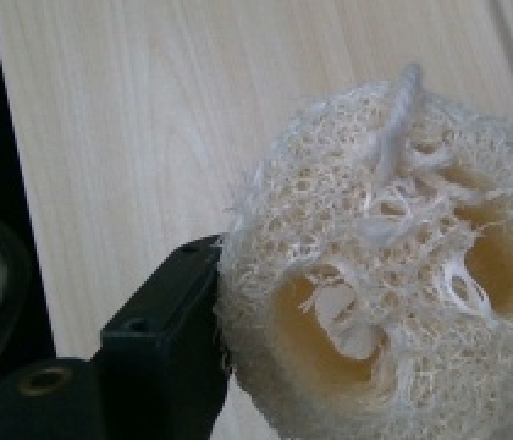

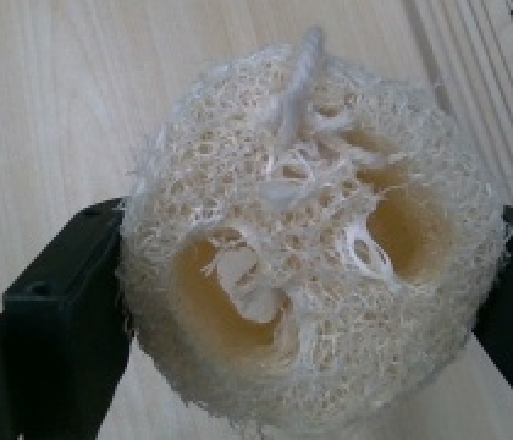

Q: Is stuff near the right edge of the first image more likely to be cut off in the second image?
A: No.
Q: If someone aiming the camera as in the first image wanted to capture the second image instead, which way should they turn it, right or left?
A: Right.
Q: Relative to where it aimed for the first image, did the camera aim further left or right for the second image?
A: Right.
